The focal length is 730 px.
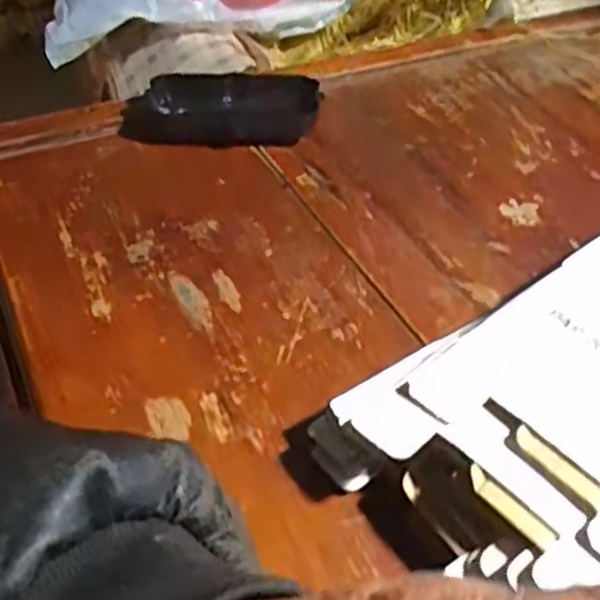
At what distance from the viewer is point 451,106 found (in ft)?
1.767

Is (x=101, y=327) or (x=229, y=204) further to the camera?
(x=229, y=204)

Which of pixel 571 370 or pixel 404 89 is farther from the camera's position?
pixel 404 89

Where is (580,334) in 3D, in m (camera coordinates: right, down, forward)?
(0.118, 0.015, 0.313)

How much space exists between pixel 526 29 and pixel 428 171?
0.760ft

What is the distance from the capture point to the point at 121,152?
46.3cm

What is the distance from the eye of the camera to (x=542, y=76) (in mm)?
573

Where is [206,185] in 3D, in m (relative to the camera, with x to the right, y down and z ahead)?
(-0.058, -0.070, 0.446)

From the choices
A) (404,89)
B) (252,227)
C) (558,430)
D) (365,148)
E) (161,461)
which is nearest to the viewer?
(161,461)

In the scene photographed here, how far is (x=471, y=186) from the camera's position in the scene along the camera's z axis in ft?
1.541

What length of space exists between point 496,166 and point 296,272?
17.1 cm

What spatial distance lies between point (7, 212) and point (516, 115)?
353 mm

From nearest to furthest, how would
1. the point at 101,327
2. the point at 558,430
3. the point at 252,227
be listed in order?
the point at 558,430 → the point at 101,327 → the point at 252,227

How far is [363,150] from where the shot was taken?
1.610ft

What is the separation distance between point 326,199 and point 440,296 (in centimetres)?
10.4

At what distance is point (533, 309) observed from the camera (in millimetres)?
322

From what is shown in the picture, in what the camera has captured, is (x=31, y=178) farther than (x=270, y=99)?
No

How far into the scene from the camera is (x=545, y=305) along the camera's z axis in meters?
0.325

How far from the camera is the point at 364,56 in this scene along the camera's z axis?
0.572 metres

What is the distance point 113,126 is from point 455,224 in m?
0.230

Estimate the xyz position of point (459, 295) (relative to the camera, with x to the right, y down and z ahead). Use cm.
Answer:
(8.5, -0.2, 39.4)

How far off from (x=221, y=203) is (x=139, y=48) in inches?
10.45

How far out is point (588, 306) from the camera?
1.078ft
